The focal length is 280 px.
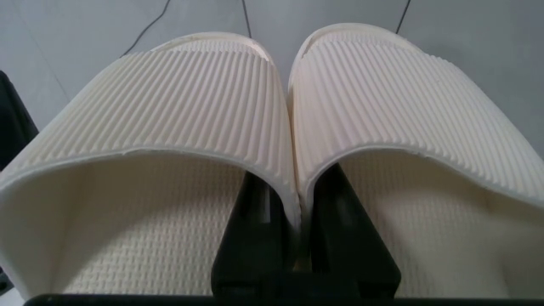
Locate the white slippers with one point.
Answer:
(196, 110)

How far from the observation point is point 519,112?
0.340 m
